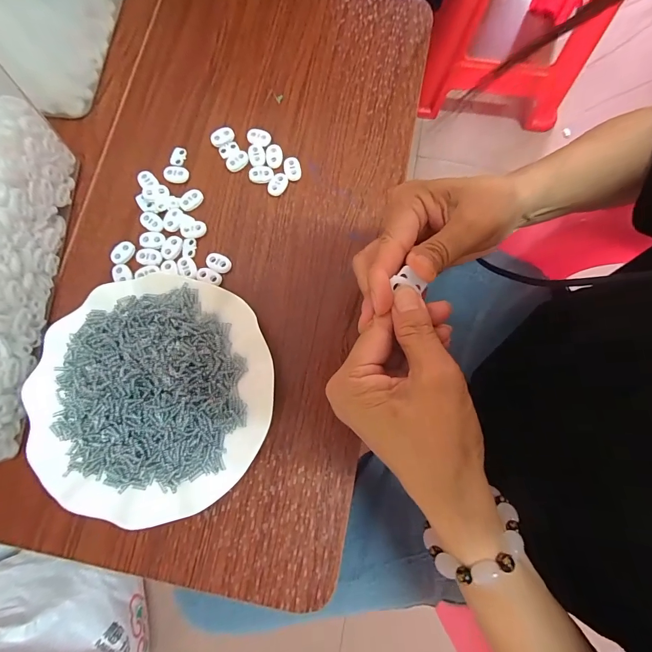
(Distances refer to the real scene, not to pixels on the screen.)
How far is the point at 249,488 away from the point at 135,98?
1.269 ft

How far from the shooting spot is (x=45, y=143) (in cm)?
29.6

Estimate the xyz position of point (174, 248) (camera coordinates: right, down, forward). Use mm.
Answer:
(-136, -69, 318)

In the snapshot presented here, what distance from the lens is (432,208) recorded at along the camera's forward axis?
0.225 metres

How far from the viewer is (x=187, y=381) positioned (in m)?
0.281

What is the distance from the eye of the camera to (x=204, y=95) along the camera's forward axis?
1.169ft

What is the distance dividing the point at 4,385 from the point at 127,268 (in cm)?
12.6

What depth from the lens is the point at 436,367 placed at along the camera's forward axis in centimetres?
17.1

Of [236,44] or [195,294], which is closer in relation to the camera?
[195,294]

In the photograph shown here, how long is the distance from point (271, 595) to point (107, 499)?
0.141 metres

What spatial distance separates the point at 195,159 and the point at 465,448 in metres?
0.336

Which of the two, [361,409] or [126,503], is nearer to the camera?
[361,409]

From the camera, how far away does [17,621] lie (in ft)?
1.751

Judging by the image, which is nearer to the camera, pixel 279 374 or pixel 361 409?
pixel 361 409

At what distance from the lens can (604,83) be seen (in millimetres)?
856

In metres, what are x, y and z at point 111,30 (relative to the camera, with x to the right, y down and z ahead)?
(-0.219, -0.302, 0.364)

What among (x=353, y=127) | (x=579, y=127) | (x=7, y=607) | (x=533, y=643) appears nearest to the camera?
(x=533, y=643)

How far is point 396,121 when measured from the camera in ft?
1.158

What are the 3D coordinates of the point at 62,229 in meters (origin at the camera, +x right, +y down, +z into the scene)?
(-0.235, -0.086, 0.317)

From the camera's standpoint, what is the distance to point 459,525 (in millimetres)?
173

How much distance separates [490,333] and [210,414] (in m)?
0.324

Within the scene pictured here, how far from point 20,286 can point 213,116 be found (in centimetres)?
22.8

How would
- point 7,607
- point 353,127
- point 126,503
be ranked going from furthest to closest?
point 7,607 → point 353,127 → point 126,503
